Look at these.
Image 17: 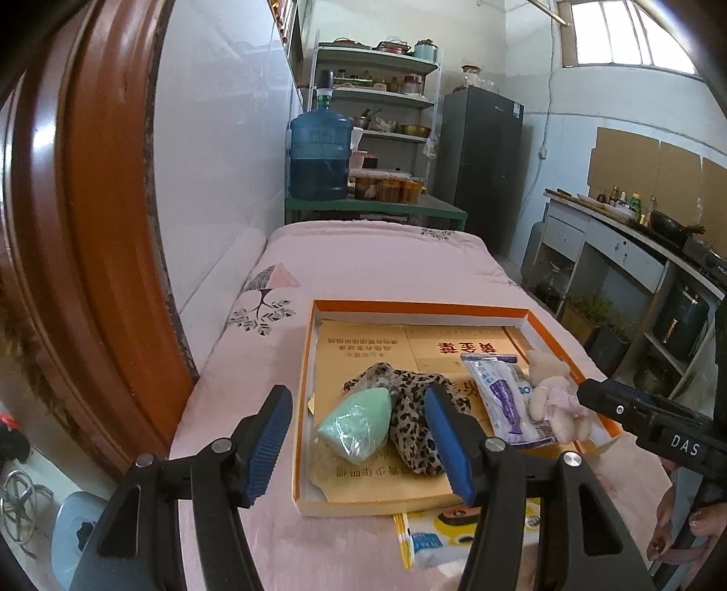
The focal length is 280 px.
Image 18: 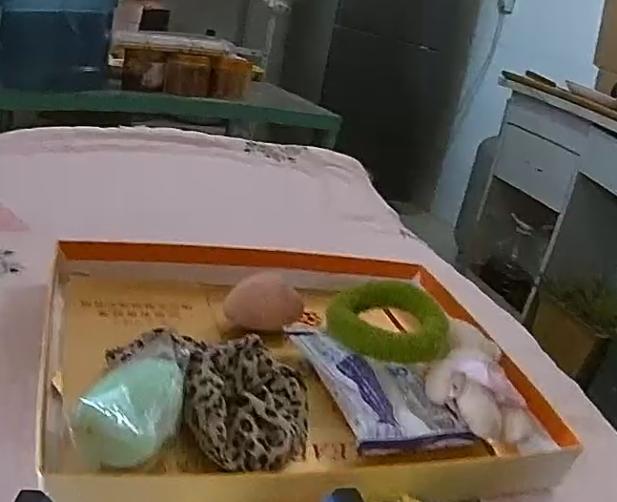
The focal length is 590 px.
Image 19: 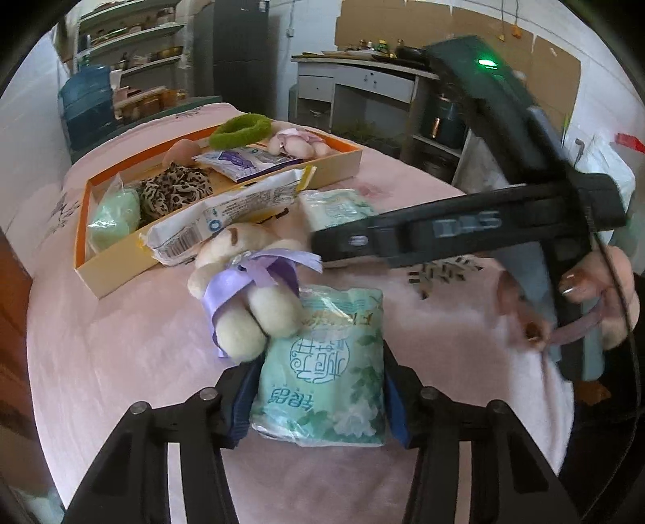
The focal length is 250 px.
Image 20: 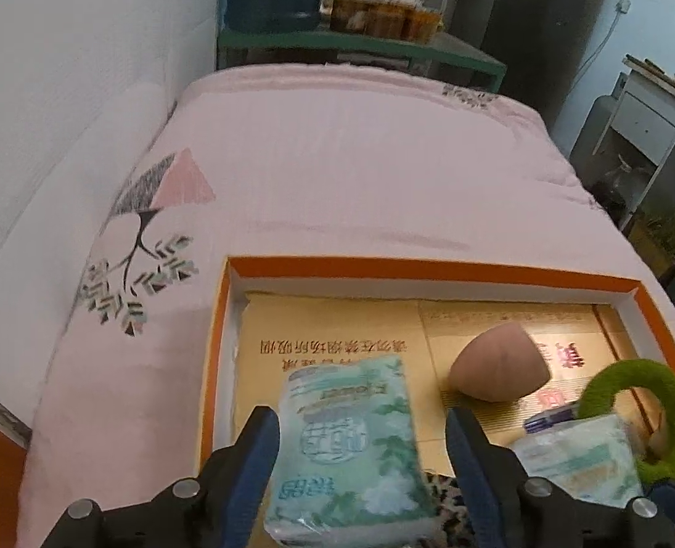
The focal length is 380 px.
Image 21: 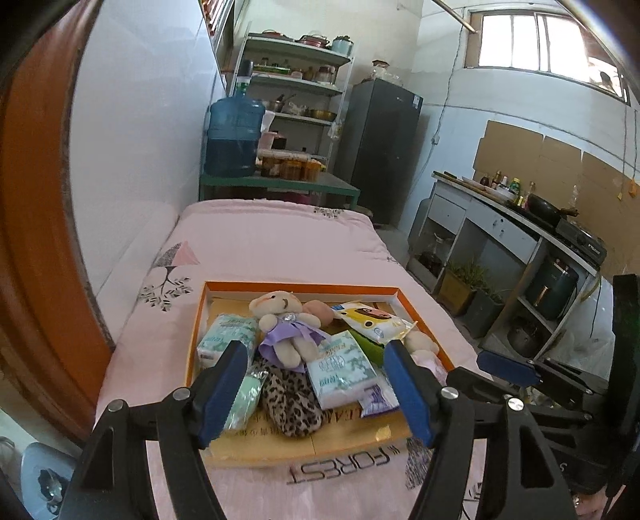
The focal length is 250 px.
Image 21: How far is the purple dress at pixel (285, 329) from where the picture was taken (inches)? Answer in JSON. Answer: {"result_in": 9.2}
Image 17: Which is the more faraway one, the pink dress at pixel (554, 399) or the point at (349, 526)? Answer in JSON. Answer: {"result": "pink dress at pixel (554, 399)"}
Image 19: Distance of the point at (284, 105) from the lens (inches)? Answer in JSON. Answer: {"result_in": 81.2}
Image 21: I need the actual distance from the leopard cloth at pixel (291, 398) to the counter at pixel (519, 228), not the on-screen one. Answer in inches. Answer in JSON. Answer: {"result_in": 51.5}
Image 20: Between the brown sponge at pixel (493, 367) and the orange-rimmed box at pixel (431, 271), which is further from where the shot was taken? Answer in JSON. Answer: {"result": "orange-rimmed box"}
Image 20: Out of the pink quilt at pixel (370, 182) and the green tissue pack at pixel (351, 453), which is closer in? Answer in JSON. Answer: {"result": "green tissue pack"}
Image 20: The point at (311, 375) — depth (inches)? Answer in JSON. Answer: {"result_in": 5.9}
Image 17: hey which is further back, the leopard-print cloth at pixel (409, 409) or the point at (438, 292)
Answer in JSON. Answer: {"result": "point at (438, 292)"}
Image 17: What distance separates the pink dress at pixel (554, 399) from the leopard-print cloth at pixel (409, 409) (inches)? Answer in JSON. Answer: {"result_in": 5.5}
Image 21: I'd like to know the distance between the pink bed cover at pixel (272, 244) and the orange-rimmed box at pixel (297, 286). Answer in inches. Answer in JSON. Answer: {"result_in": 7.4}
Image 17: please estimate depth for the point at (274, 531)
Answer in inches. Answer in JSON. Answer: {"result_in": 5.4}
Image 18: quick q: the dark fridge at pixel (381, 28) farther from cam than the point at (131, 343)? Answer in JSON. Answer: {"result": true}
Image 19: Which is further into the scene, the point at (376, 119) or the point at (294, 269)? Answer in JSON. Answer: {"result": "point at (376, 119)"}
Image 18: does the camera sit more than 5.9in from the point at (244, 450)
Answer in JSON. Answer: {"result": true}
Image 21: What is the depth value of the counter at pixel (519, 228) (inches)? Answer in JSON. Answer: {"result_in": 35.7}
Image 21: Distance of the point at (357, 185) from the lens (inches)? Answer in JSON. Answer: {"result_in": 85.5}
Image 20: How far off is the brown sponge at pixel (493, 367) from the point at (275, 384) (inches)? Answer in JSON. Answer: {"result_in": 4.1}
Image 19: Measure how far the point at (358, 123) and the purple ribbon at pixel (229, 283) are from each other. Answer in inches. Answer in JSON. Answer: {"result_in": 66.5}
